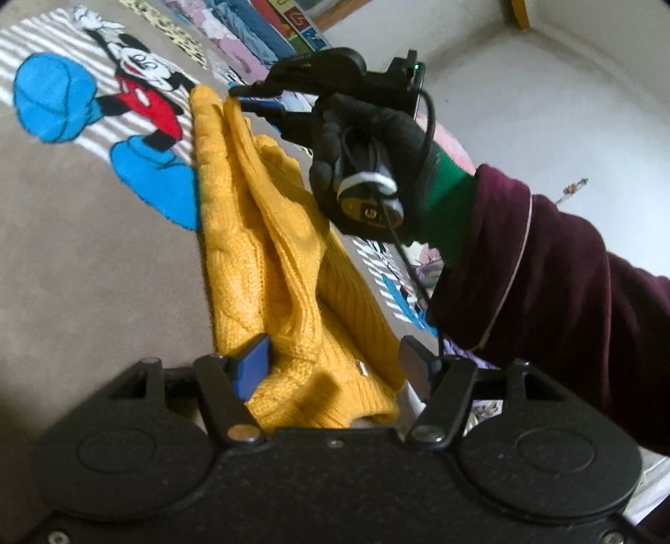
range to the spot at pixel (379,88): 21.4 centimeters
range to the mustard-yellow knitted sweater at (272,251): 19.5 centimeters
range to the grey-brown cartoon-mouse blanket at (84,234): 10.7 centimeters
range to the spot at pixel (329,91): 23.3 centimeters
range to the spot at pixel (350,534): 3.5 centimeters
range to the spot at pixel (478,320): 18.1 centimeters
